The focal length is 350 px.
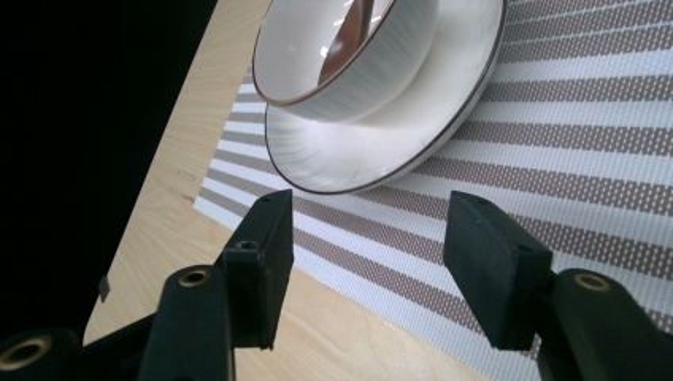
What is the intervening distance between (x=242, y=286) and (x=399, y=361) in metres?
0.133

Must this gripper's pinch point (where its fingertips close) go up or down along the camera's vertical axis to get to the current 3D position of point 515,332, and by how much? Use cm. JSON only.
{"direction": "down", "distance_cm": 2.4}

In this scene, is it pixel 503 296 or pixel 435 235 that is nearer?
pixel 503 296

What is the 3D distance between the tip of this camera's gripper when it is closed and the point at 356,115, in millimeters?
87

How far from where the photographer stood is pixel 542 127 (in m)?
0.162

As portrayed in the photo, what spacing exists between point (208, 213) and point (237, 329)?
11.87 inches

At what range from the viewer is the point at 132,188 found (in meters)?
0.606

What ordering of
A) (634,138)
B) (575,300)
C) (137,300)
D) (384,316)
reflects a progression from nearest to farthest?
1. (575,300)
2. (634,138)
3. (384,316)
4. (137,300)

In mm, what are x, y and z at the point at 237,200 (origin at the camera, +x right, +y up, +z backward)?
(-93, -10, -327)

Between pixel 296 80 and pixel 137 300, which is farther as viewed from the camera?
pixel 137 300

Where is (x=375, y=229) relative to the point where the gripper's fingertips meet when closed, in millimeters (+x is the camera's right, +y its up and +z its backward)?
(15, -17, -97)

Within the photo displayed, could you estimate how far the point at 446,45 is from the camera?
0.204 metres

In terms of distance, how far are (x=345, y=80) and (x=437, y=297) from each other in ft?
0.375

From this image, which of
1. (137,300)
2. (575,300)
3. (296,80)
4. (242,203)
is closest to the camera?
(575,300)

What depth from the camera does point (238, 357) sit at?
25.9cm

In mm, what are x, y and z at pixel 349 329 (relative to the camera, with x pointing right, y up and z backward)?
(8, -81, -201)

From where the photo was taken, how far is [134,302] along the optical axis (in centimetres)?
42.1

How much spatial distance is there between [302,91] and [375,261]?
0.388ft

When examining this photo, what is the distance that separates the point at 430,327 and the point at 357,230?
7.2 cm

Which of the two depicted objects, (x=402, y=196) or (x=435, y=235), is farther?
(x=402, y=196)

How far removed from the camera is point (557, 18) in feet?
0.564

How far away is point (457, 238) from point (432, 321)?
9.2cm

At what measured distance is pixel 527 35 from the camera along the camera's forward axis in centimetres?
18.0

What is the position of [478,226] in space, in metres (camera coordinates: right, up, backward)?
(0.034, -0.009, -0.083)

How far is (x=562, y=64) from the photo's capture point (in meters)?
0.164

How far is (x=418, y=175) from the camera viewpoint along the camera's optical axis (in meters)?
0.200

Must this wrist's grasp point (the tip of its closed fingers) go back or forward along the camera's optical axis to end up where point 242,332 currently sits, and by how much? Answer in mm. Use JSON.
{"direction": "back", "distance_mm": 35}
